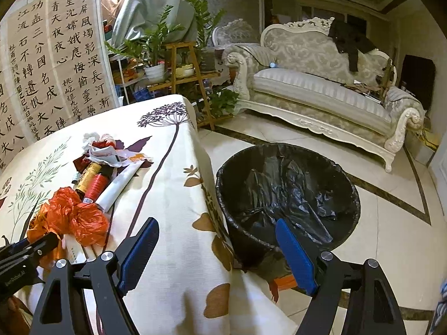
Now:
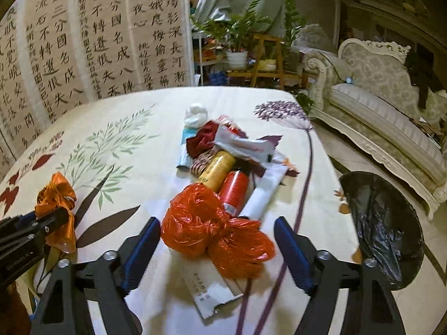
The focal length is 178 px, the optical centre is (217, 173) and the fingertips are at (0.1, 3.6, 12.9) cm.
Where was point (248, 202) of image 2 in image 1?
[101, 194]
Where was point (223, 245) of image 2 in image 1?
[74, 222]
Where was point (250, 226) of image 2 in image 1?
[91, 207]
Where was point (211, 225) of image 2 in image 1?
[65, 209]
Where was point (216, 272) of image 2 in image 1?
[78, 244]
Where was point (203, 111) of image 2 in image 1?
[92, 135]
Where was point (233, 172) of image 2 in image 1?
[96, 175]
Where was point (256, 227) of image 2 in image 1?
[95, 207]
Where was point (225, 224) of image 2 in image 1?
[73, 207]
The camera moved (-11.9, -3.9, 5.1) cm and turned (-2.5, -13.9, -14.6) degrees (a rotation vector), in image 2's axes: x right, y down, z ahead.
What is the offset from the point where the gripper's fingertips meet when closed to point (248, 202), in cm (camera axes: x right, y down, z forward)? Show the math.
Same point in image 1: (101, 194)
Lens distortion: too large to triangulate
Estimated depth ≈ 15.5 cm
Right of the camera = (x - centre x) × depth / focal length = (248 - 217) × 15.5 / 178 = 2.7 cm
Down from the camera = (y - centre y) × depth / focal length = (202 - 173) × 15.5 / 178 = 2.5 cm
From the fingertips = (right, down, depth) - fingertips = (2.7, 2.5, 15.5) - (0.1, 3.6, 12.9) = (2.6, -1.1, 2.6) cm
If I closed now, would that point be between the fingertips? no
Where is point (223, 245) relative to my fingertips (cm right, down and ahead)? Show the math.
Same point in image 1: (74, 222)
Lens distortion: too large to triangulate
Estimated depth ≈ 11.1 cm
Right of the camera ≈ 0.4 cm
Down from the camera ≈ 4.7 cm
From the fingertips = (right, down, depth) - fingertips = (0.4, 4.7, 11.1) - (0.1, 3.6, 12.9) = (0.3, 1.1, -1.8) cm
If I closed now, would that point be between the fingertips? yes
